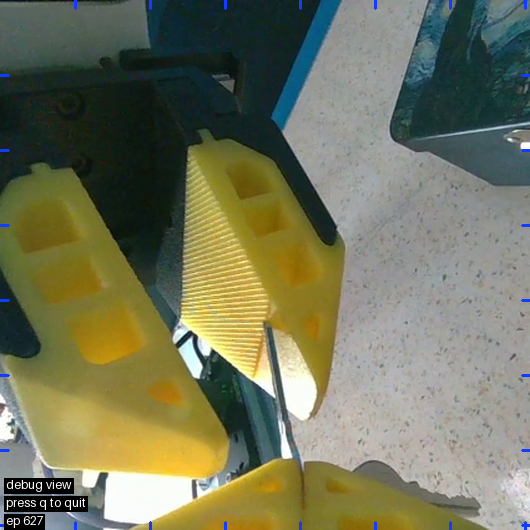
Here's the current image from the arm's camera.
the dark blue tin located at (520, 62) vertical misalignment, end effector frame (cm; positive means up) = +7.3
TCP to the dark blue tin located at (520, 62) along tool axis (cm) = 14.0
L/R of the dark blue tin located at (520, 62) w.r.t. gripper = right
